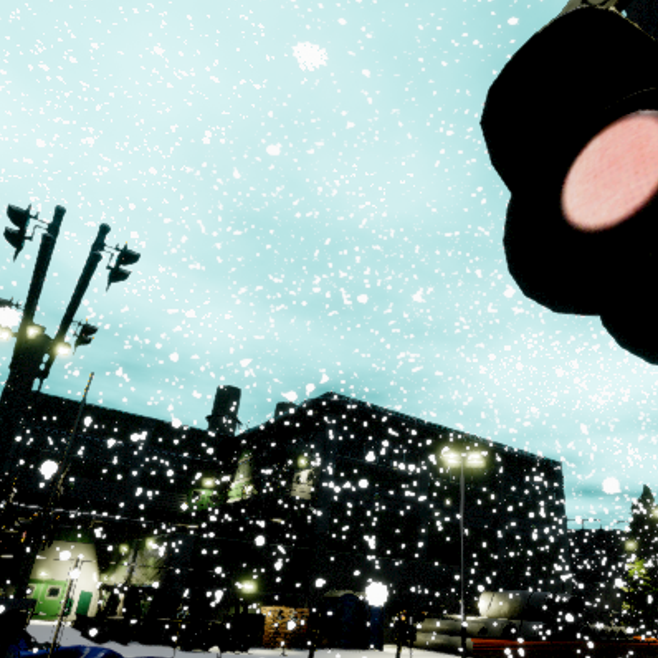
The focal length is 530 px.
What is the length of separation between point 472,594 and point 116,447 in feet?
96.1

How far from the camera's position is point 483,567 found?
37120 mm

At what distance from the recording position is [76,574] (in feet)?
34.9

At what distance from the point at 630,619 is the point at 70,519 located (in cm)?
5878

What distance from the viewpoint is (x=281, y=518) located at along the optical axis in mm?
34644

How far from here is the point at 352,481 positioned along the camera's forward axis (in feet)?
112

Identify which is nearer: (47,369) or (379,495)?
(47,369)

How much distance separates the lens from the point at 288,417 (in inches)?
1437

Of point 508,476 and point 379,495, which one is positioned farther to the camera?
point 508,476

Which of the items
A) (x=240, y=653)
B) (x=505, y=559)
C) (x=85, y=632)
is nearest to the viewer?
(x=240, y=653)

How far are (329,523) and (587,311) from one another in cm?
3327

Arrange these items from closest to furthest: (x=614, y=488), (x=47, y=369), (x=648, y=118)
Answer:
(x=648, y=118)
(x=614, y=488)
(x=47, y=369)

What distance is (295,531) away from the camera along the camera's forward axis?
33.7m

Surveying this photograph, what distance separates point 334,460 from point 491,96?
33617 millimetres

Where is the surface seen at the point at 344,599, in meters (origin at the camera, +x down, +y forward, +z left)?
(15.34, 28.92, -1.01)

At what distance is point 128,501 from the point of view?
41.7 m

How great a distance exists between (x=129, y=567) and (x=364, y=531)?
14.5m

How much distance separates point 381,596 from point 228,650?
2617 centimetres

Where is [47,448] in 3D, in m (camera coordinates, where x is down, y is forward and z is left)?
(9.04, 40.74, 20.30)

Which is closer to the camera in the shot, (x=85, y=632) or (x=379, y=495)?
(x=85, y=632)

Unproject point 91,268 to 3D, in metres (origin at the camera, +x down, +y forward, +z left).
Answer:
(-1.05, 10.49, 4.33)

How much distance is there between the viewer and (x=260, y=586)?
94.5 ft

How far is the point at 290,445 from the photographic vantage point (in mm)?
38740
